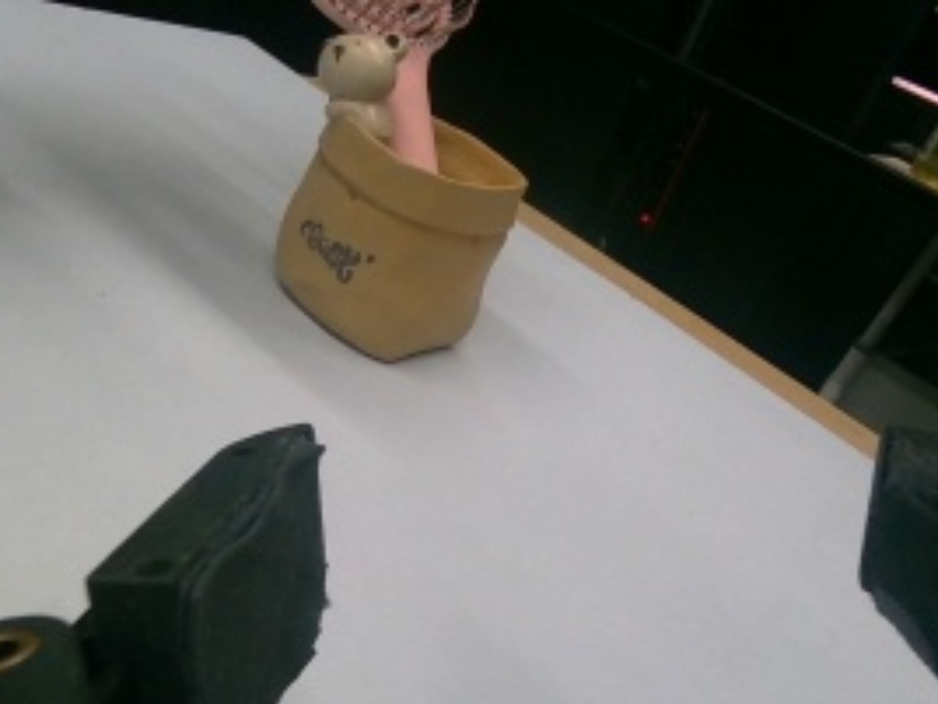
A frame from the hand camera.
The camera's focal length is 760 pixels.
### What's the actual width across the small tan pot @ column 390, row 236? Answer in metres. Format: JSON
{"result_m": 0.076}

